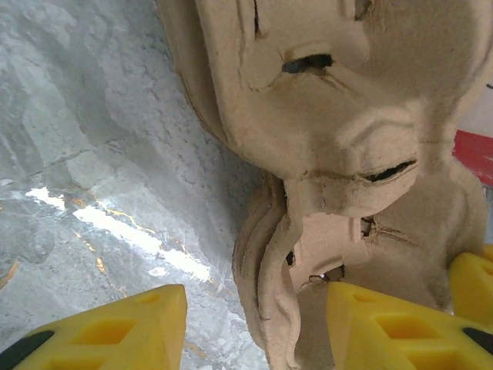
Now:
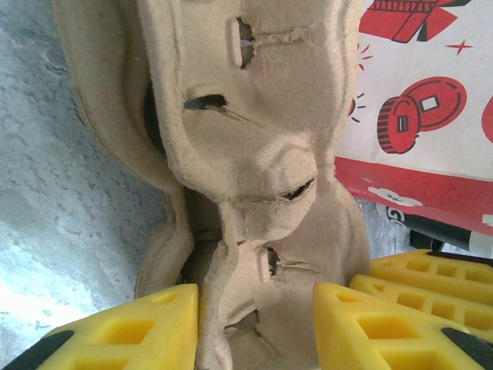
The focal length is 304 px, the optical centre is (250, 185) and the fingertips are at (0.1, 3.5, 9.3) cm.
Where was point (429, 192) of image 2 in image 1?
out of view
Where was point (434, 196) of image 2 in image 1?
out of view
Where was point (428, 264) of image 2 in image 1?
out of view
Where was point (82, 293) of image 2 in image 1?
[192, 236]
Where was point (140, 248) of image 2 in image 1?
[243, 204]
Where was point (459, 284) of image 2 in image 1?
out of view
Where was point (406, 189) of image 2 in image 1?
out of view
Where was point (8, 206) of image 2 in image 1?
[142, 153]
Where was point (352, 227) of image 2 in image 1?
[468, 207]
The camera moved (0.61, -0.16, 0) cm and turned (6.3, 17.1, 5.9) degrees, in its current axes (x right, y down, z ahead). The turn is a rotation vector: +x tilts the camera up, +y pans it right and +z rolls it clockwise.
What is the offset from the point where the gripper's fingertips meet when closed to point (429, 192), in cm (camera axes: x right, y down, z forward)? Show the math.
In image 1: out of view, so can't triangulate
Depth ≈ 16.7 cm
Right of the camera ≈ 10.0 cm
Down from the camera ≈ 0.4 cm
Offset = (right, down, depth) - fingertips = (10.0, 0.4, 16.7) - (0.1, 3.5, 9.3) = (9.9, -3.1, 7.4) cm
Between the fingers? no
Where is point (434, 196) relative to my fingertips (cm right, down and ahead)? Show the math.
In image 1: out of view, so can't triangulate
Depth ≈ 16.6 cm
Right of the camera ≈ 10.2 cm
Down from the camera ≈ 0.6 cm
Offset = (right, down, depth) - fingertips = (10.2, 0.6, 16.6) - (0.1, 3.5, 9.3) = (10.1, -2.9, 7.3) cm
Between the fingers? no
